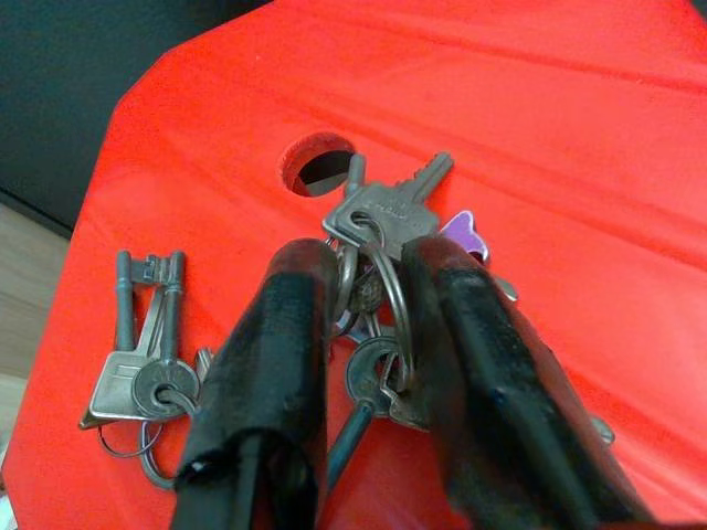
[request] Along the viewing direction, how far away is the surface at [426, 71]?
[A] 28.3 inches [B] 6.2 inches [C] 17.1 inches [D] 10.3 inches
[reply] B
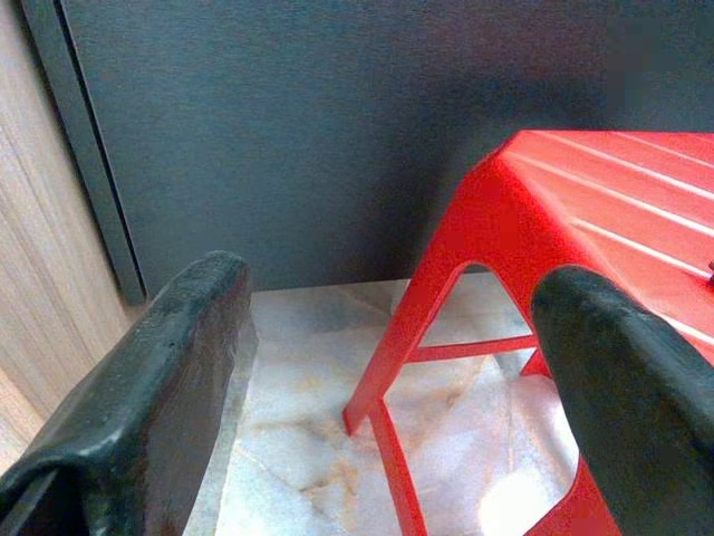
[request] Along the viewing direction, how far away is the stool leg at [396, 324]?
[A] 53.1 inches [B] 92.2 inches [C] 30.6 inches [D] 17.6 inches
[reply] D
